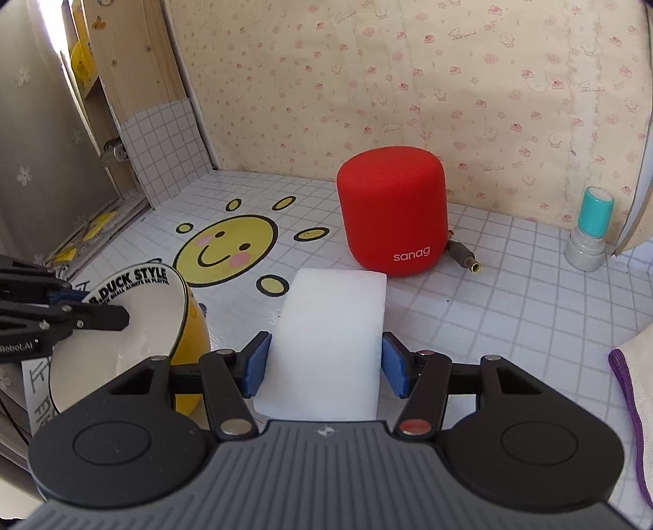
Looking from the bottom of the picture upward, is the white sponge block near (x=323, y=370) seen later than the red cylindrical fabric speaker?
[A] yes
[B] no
[B] no
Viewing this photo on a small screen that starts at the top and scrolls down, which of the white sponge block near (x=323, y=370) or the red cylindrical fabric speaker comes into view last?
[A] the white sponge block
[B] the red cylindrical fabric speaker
[A] the white sponge block
